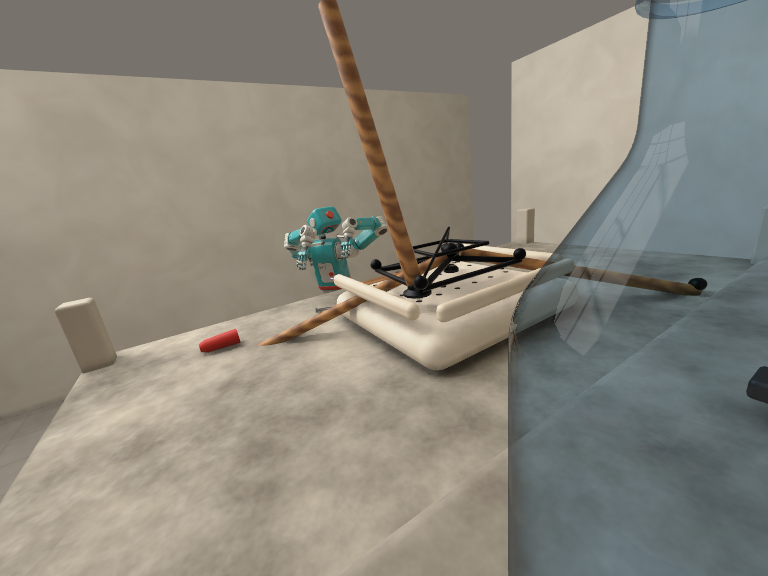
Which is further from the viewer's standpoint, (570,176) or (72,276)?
(570,176)

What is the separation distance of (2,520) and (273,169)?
275.4 centimetres

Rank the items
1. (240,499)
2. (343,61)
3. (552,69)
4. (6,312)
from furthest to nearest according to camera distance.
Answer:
(552,69) > (6,312) > (343,61) > (240,499)

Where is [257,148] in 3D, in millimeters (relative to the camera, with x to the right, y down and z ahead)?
(-1098, -1211, 2772)

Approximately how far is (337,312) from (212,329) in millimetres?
615

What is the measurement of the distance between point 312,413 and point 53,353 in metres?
2.75

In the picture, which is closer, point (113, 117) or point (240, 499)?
point (240, 499)

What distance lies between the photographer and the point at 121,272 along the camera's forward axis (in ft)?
8.03

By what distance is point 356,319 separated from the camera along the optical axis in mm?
1145

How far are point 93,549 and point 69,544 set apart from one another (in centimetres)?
5.2

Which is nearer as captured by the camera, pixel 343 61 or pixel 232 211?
pixel 343 61

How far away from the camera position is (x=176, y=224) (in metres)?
2.57

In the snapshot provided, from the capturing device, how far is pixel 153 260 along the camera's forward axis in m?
2.54

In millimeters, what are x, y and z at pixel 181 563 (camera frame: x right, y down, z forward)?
(-296, 403, 466)

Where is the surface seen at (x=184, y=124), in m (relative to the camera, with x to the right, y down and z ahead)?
(-1.546, -1.267, 2.474)

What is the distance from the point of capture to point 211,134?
2578 mm

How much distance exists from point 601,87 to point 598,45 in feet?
1.04

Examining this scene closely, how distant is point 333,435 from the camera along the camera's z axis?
0.68 m

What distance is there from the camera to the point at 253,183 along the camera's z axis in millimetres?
2808

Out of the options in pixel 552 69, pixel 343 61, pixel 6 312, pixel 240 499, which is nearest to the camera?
pixel 240 499

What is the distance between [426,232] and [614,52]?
224.3cm

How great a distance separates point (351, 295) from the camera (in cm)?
124.1

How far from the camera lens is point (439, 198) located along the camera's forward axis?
3929 mm
